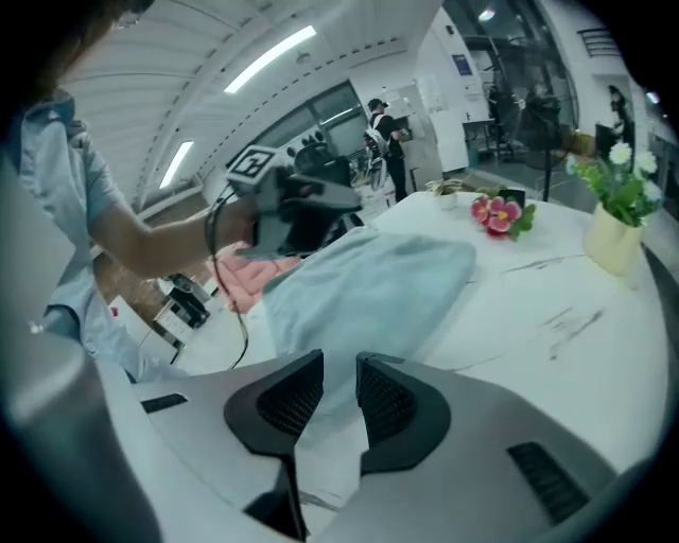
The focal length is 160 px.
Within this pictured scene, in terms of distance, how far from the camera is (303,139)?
2813 millimetres

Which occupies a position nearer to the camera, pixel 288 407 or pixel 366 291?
pixel 288 407

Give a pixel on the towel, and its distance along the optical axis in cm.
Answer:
[371, 281], 26.3 cm

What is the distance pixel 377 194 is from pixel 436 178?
110.5cm

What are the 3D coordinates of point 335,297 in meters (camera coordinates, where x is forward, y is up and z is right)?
(0.259, -0.037, -0.008)

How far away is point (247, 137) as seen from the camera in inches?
104.74

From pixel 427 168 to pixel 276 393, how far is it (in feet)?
10.570

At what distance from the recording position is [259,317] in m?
0.336

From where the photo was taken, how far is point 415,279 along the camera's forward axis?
0.239 metres

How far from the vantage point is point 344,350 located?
19.1cm

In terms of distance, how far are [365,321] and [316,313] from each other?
0.260 feet

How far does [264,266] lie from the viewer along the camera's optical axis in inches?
53.89

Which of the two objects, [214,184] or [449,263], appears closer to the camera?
[449,263]

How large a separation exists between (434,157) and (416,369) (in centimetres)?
321.9

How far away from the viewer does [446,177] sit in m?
2.211

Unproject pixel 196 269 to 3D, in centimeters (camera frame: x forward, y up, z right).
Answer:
(300.9, 12.3, -336.4)

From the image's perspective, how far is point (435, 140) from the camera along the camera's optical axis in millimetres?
1904

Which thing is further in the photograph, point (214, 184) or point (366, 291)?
point (214, 184)
